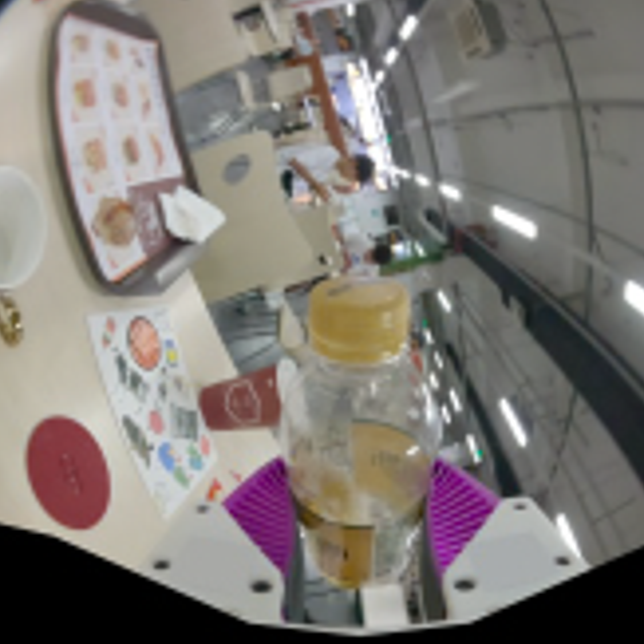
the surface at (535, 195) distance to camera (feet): 11.6
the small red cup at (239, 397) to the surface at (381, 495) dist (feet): 1.1
